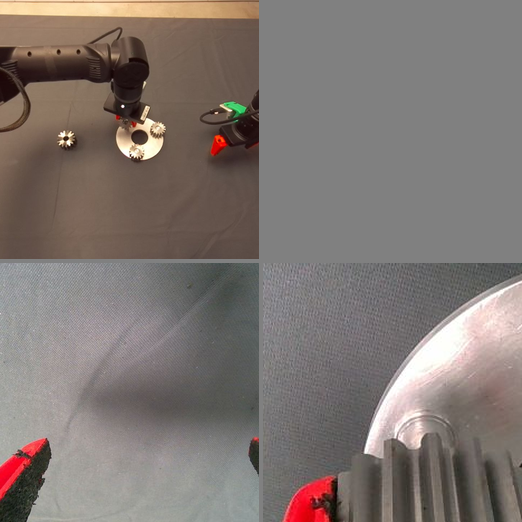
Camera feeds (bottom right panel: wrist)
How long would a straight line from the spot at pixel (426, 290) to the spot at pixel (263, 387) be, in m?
About 0.054 meters.
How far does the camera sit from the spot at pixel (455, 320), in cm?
11.0 centimeters from the camera.
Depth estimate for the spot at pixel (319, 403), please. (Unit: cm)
Somewhere near 12.8 centimeters.
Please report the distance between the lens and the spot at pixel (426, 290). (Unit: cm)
Around 11.7 centimeters.
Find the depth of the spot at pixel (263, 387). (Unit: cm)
It's roughly 12.6 centimeters from the lens.
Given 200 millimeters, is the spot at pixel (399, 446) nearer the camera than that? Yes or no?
yes
